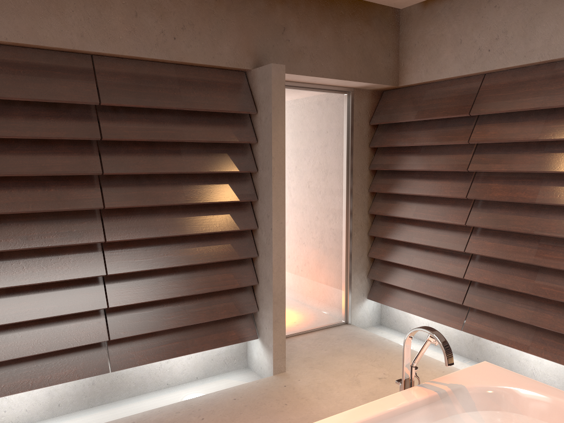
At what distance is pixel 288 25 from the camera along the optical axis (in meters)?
3.34

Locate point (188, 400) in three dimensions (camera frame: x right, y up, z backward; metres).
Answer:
(-0.55, -1.11, -2.87)

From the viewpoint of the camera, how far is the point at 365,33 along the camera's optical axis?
372 cm

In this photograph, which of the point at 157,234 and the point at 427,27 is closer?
the point at 157,234

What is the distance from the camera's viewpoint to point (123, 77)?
2.79 m

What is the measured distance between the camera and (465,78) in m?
3.51

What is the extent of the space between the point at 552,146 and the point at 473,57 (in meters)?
0.85

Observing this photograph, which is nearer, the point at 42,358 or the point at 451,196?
the point at 42,358

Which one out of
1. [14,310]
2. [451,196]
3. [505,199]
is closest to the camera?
[14,310]

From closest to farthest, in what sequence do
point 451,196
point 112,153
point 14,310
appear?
point 14,310 → point 112,153 → point 451,196

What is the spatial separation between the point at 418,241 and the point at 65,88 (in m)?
2.65

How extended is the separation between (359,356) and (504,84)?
6.91 feet

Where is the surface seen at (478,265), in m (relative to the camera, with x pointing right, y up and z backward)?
(1.37, -0.37, -3.39)

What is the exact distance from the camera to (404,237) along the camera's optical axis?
3897mm

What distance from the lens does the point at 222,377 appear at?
3.35 meters

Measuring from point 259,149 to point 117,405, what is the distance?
5.93 ft

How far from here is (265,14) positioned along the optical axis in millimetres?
3234

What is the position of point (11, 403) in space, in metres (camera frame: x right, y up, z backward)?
(-1.49, -1.06, -2.69)

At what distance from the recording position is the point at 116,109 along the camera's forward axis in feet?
9.14

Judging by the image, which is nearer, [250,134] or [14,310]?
[14,310]

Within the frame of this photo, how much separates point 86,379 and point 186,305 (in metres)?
0.71

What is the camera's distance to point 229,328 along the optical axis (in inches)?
128

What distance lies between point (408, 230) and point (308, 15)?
180 cm
